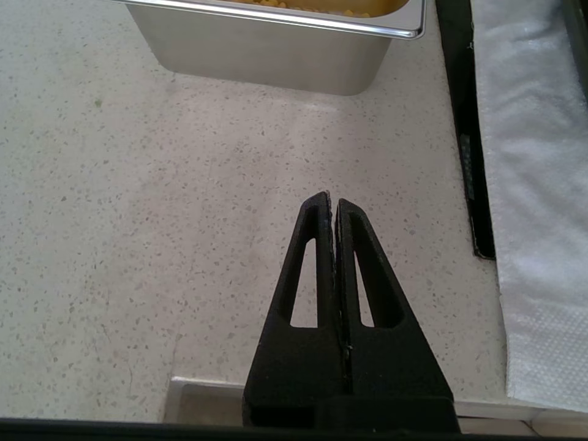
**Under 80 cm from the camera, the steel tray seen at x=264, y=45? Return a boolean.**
True

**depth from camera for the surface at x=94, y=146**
Around 36.1 cm.

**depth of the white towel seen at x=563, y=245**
Around 30.5 cm.

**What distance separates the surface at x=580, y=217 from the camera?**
Around 31.4 cm.

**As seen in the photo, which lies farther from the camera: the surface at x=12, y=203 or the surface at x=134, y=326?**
The surface at x=12, y=203.

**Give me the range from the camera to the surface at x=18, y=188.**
Around 34.1 cm.

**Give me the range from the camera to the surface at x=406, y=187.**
Around 33.9 cm.

